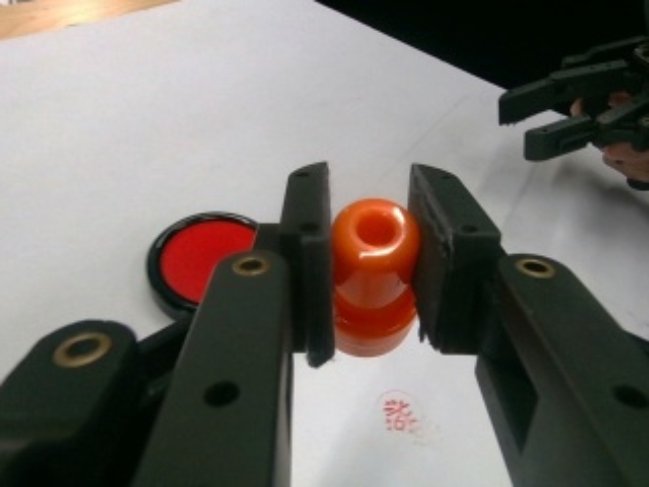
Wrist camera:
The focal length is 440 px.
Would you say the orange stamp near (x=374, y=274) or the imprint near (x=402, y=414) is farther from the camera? imprint
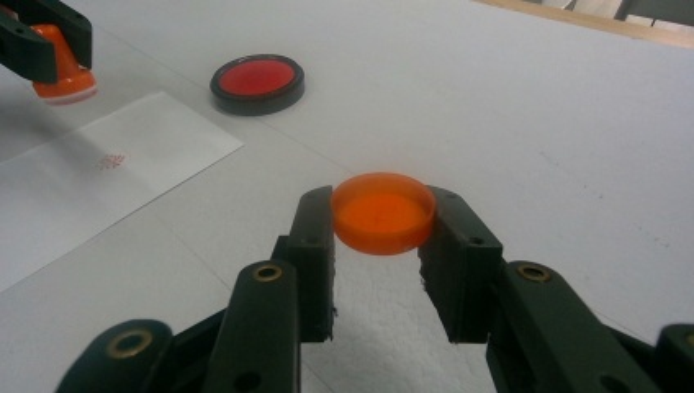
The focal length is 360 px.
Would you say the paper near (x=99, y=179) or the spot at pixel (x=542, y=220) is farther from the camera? paper near (x=99, y=179)
